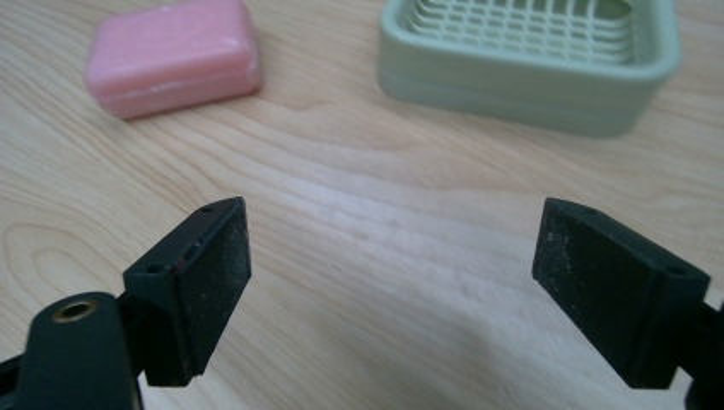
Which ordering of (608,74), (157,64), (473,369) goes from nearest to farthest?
(473,369), (608,74), (157,64)

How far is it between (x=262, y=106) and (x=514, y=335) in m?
0.150

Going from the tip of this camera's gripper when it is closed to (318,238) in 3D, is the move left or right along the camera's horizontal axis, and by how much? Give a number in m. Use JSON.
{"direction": "left", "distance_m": 0.026}

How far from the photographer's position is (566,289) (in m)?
0.086

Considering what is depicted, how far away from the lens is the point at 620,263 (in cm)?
7.0

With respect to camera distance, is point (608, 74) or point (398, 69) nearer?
point (608, 74)

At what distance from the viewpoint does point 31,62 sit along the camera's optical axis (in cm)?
21.5

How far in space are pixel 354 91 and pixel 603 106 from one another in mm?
110

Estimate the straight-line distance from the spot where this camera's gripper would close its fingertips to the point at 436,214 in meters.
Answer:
0.043

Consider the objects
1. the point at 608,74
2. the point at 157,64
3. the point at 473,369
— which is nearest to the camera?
the point at 473,369

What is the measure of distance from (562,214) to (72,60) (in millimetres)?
264

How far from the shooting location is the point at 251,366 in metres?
0.124

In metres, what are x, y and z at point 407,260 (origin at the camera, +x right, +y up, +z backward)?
(0.017, -0.021, -0.140)

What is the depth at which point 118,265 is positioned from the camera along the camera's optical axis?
146 mm

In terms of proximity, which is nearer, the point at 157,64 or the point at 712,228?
the point at 712,228

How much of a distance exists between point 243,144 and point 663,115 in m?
0.194

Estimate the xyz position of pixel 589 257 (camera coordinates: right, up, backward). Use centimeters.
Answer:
(4.8, -1.1, -7.8)

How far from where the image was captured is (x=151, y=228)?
0.153 meters

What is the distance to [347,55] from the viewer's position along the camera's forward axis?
202 mm

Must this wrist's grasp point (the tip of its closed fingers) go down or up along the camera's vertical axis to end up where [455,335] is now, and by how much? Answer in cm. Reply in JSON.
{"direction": "down", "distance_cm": 3.8}

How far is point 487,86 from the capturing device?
16.0cm

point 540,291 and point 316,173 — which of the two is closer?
point 540,291

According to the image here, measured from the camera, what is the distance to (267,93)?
190 mm

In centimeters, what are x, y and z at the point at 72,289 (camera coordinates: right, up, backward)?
(-11.1, -3.3, -14.2)

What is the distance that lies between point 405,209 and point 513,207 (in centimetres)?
4.3

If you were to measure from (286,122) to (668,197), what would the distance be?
0.167m

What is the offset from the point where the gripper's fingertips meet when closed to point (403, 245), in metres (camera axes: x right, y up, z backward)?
(0.008, -0.009, -0.031)
